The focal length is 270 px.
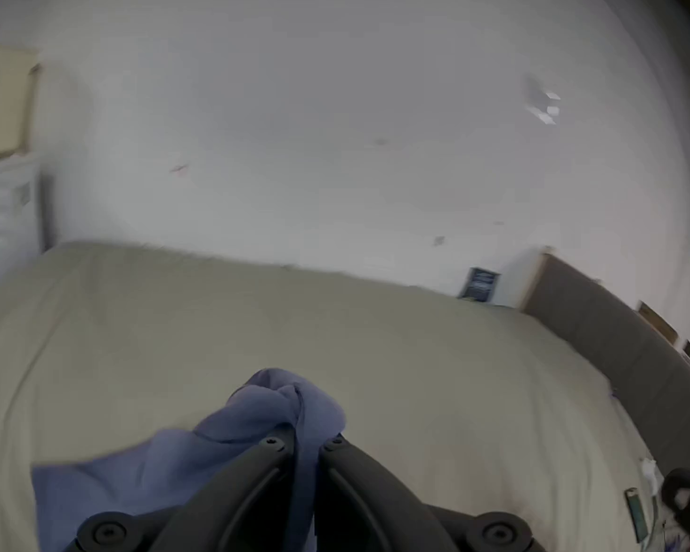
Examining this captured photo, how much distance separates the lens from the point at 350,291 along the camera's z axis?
0.818 meters

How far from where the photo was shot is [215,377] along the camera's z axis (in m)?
0.362

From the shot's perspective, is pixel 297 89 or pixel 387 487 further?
pixel 297 89

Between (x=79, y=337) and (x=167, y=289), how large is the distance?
251 mm

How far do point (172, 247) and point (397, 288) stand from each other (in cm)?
84.9

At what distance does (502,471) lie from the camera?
0.323m

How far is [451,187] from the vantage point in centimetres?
97.2

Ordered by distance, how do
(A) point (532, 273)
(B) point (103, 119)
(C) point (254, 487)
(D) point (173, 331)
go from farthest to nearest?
(A) point (532, 273)
(B) point (103, 119)
(D) point (173, 331)
(C) point (254, 487)

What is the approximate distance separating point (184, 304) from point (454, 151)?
3.353 feet

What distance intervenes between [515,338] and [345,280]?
0.652 meters

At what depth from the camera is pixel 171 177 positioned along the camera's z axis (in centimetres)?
77.0

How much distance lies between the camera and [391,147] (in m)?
0.878

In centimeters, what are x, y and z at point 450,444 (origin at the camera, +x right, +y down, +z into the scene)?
(18.4, 26.7, 36.3)

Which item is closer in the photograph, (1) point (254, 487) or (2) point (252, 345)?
(1) point (254, 487)

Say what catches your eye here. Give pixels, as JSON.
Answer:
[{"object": "shirt", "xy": [268, 412]}]

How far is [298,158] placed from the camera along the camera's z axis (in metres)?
0.841

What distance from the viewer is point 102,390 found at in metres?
0.250

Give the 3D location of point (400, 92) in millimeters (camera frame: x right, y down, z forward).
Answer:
(213, -645, 801)
